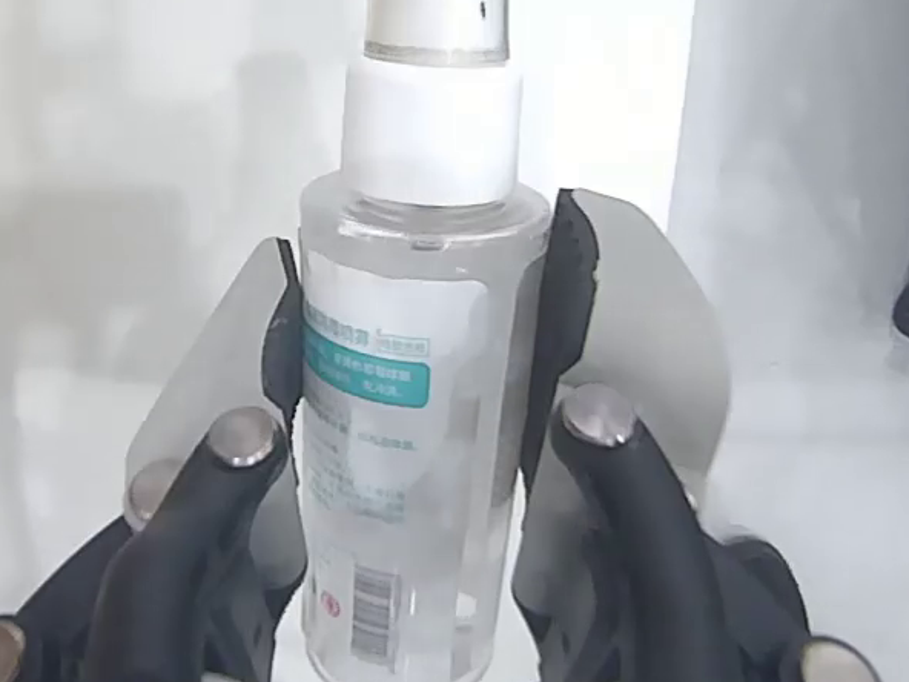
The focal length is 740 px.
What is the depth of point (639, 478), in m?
0.080
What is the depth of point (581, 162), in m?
0.218
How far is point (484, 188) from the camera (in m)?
0.103
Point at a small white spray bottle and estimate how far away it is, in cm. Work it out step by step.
Position in the image: (426, 237)
Edges: (301, 272), (538, 272)
Apparent size = 538 − 301 = 237 px
True size ≈ 3.4 cm
Depth = focal length × true size / apparent size = 740 × 3.4 / 237 = 10.6 cm
